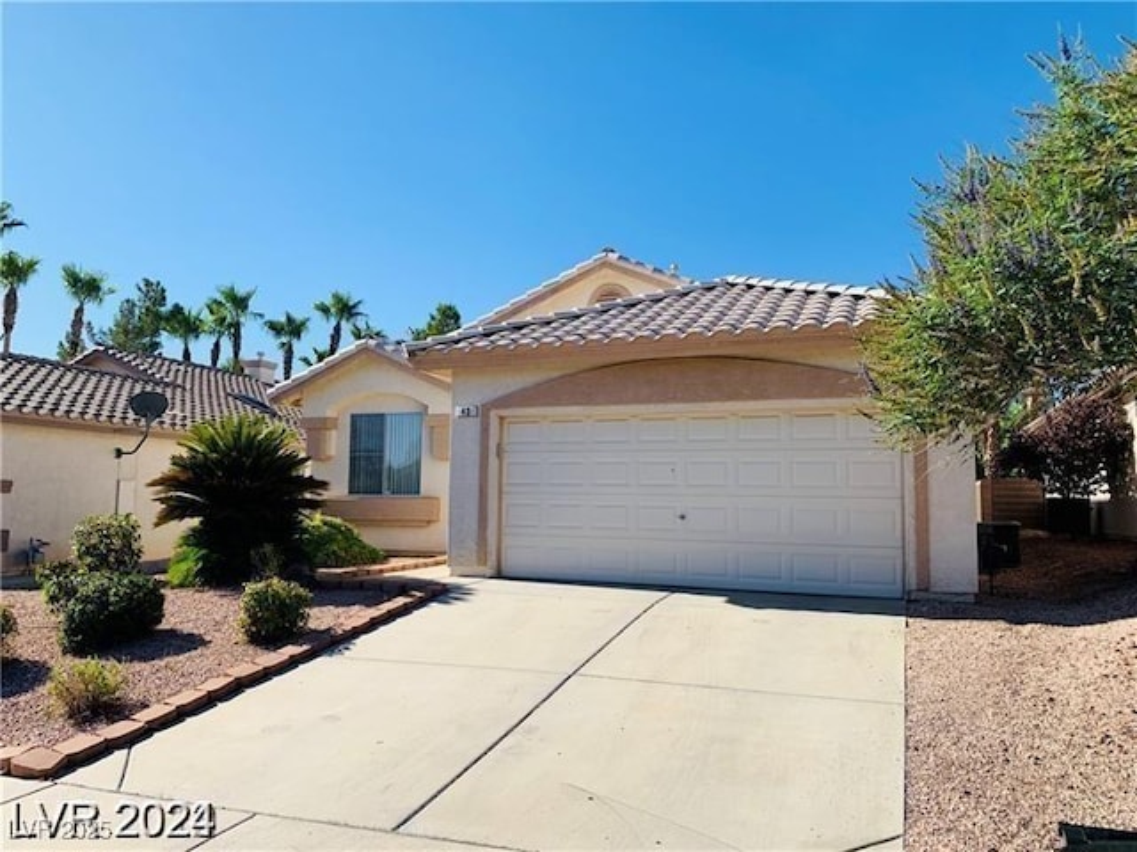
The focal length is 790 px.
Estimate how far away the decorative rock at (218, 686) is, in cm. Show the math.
Opposite edges: (196, 687), (235, 680)
True size ≈ 32.8 cm
Size in pixels = sqrt((235 - 196)^2 + (687 - 680)^2) = 40 px
Distance = focal length * true size / size in pixels = 790 * 32.8 / 40 = 647.8 cm
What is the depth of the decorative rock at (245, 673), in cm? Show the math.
Opposite edges: (234, 679), (262, 666)
True size ≈ 27.4 cm
Size in pixels = sqrt((262 - 234)^2 + (679 - 666)^2) = 31 px
Distance = focal length * true size / size in pixels = 790 * 27.4 / 31 = 698.3 cm
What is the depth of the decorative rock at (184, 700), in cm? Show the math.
Opposite edges: (166, 706), (205, 689)
True size ≈ 34.0 cm
Size in pixels = sqrt((205 - 166)^2 + (706 - 689)^2) = 43 px
Distance = focal length * true size / size in pixels = 790 * 34.0 / 43 = 624.7 cm
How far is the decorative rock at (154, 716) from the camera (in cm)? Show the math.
Opposite edges: (138, 722), (173, 705)
True size ≈ 29.2 cm
Size in pixels = sqrt((173 - 138)^2 + (722 - 705)^2) = 39 px
Distance = focal length * true size / size in pixels = 790 * 29.2 / 39 = 591.5 cm
